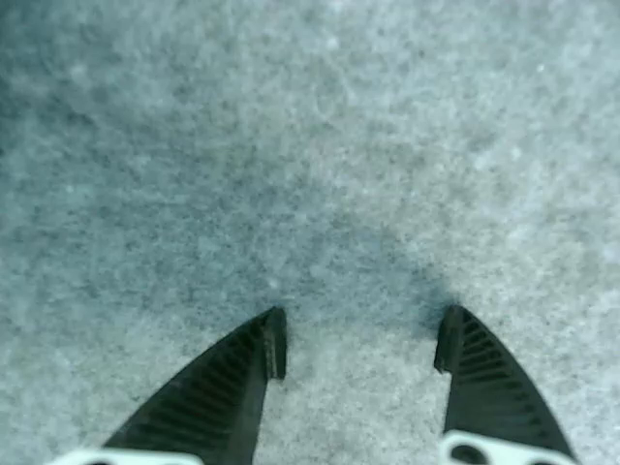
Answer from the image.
In this image, is the spot at (46,441) over 0.26 m away from the camera? Write 1 for yes and 0 for no.
0
Distance of the spot at (506,198) from the lens? Measure in metres. Round it.
0.11 m.
Is the spot at (280,139) more remote from the camera than the spot at (163,407)? Write 1 for yes and 0 for no.
1
Say which is nearer to the lens: the spot at (527,170) or the spot at (11,426).
The spot at (527,170).
